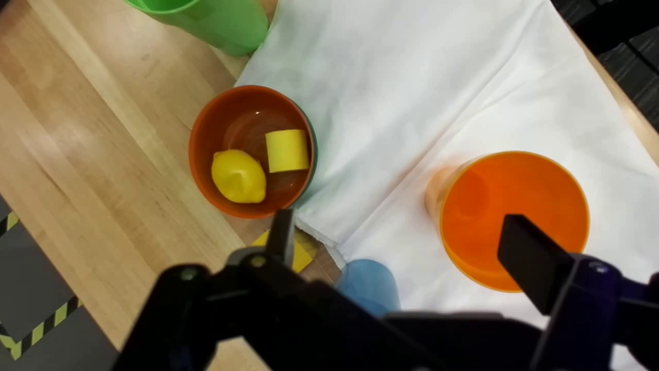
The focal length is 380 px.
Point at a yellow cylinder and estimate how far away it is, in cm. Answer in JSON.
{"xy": [287, 151], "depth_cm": 33.9}
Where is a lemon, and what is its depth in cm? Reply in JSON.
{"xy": [238, 176], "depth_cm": 34.4}
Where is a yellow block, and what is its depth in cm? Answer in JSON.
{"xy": [302, 254], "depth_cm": 35.5}
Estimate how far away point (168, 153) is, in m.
0.417
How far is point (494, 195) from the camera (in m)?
0.369
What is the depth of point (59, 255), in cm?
43.9
